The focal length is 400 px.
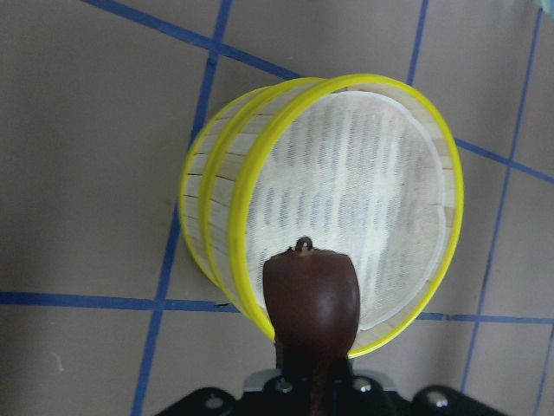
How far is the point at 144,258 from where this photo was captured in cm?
35.1

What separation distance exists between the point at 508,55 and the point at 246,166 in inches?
19.99

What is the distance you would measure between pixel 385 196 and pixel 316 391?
254mm

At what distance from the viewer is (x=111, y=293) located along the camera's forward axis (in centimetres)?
34.1

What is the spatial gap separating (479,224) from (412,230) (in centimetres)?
25.7

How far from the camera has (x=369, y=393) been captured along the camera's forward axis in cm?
11.0

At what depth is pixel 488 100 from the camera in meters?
0.562

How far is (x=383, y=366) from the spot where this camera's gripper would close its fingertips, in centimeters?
39.8

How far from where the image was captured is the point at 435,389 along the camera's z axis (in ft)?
0.354

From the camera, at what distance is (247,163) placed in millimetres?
260

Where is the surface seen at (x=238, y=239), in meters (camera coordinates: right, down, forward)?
(-0.027, 0.021, 0.259)

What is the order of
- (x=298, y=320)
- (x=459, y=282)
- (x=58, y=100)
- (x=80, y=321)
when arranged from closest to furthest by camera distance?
1. (x=298, y=320)
2. (x=58, y=100)
3. (x=80, y=321)
4. (x=459, y=282)

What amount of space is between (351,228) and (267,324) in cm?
11.8

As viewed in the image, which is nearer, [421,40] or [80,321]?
[80,321]

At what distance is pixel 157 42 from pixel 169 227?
0.158 meters

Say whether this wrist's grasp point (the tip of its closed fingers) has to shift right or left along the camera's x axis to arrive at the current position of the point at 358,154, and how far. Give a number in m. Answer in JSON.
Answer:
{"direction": "right", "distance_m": 0.054}

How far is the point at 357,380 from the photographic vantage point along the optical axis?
0.116 meters

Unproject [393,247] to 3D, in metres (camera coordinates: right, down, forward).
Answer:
(0.105, 0.037, 0.374)

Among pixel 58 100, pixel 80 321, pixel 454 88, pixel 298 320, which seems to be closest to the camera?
pixel 298 320

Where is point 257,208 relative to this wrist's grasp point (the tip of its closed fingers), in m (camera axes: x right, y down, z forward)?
(-0.029, -0.058, 0.141)

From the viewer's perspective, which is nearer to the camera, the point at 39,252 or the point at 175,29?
the point at 39,252

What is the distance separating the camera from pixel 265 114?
0.284 m

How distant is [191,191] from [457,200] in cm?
23.3

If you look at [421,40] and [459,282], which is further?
[459,282]

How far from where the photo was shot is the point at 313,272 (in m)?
0.145

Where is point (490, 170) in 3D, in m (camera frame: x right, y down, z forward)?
(0.303, -0.054, 0.579)

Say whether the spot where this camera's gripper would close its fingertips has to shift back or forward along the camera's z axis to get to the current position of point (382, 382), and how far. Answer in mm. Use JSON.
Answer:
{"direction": "back", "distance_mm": 43}
